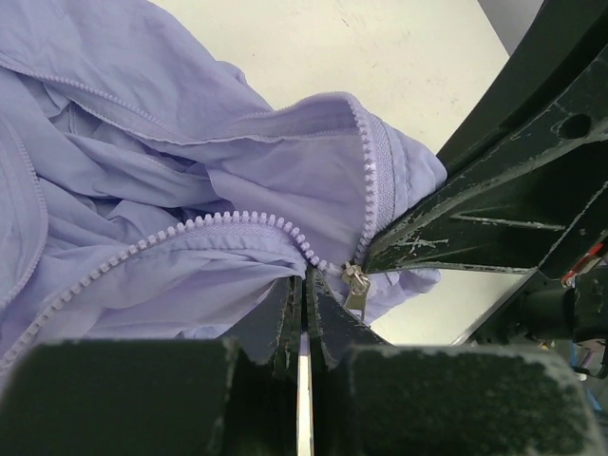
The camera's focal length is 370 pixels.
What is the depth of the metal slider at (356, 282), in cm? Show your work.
Real size ≈ 1.8 cm
Endpoints: (356, 264), (356, 310)
Size in the image = 310 − 264 = 46 px
Depth = focal length × real size / size in the image = 370 × 1.8 / 46 = 14.5 cm
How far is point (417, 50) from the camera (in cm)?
52.4
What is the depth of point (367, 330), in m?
0.086
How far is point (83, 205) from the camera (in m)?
0.264
